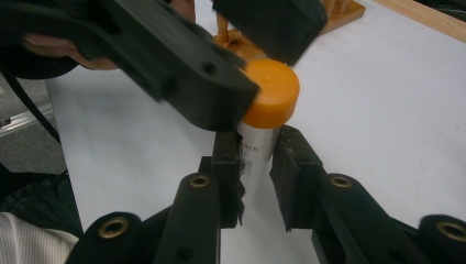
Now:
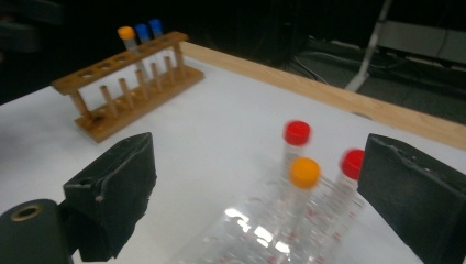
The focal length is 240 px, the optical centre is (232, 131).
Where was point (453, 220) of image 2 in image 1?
on the gripper
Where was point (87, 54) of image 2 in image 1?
out of view
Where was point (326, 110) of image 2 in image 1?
out of view
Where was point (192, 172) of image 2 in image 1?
[356, 143]
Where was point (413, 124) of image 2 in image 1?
out of view
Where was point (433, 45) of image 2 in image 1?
out of view
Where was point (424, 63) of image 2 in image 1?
out of view
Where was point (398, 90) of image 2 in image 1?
out of view
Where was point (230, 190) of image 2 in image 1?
[413, 185]
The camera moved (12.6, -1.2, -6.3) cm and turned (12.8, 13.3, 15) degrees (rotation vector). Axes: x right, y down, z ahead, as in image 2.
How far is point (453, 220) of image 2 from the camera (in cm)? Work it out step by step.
Match in image 1: it moves with the camera, so can't triangulate
Depth ≈ 5.7 cm
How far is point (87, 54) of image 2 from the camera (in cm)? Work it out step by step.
Match in image 1: out of view, so can't triangulate
Depth ≈ 96.3 cm
